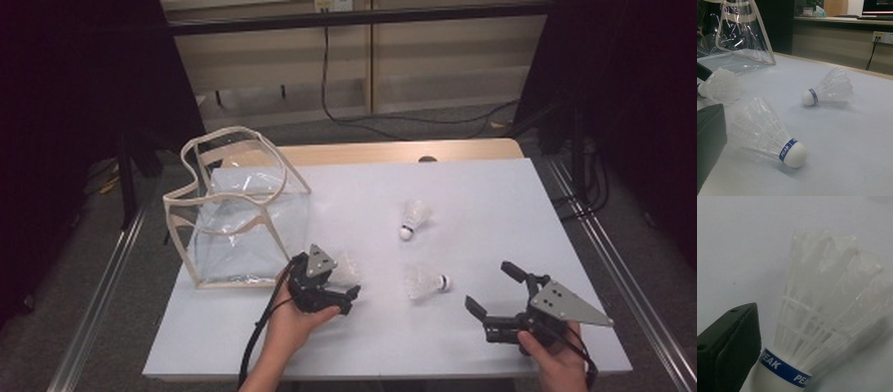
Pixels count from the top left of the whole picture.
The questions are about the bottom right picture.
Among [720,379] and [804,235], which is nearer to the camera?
[720,379]

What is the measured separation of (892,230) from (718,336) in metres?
0.155

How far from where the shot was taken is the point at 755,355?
9.3 cm

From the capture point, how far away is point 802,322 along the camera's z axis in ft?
0.310

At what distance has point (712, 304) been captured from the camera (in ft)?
0.494

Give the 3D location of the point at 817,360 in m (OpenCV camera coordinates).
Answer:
(0.010, 0.030, 0.098)

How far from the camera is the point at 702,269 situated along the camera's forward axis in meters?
0.169

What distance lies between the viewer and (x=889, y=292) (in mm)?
90

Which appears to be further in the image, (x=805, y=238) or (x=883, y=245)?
(x=883, y=245)

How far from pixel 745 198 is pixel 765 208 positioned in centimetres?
2.5

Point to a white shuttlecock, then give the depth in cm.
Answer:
(824, 315), 9.2 cm

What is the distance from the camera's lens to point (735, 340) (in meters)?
0.077

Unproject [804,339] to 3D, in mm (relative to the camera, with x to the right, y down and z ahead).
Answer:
(4, 20, 95)

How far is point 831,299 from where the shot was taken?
0.300ft

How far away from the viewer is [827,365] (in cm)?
11.7

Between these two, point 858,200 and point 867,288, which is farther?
point 858,200
